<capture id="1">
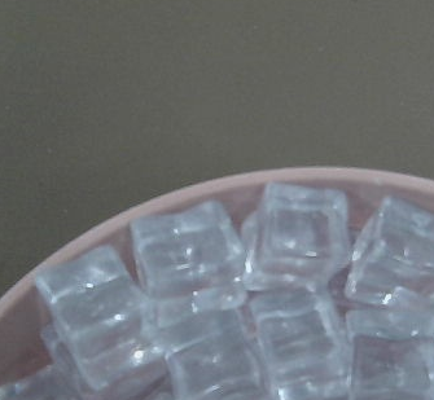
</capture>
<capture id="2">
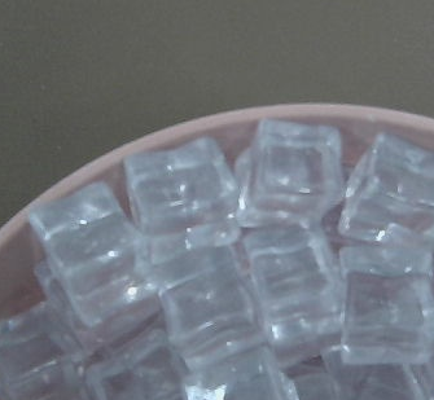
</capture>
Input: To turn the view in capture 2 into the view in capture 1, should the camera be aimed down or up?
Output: Up
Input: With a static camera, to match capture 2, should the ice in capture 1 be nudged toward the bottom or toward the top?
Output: Toward the top
